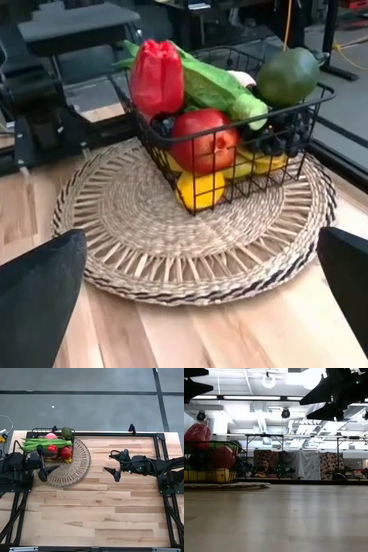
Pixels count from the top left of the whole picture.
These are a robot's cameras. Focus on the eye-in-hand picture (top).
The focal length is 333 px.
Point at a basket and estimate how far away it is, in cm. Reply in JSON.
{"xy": [253, 153], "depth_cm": 41.2}
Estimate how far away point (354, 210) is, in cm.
39.7
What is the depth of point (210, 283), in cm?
33.4
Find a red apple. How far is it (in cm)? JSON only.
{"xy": [203, 137], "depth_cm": 35.5}
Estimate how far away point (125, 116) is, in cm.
65.7
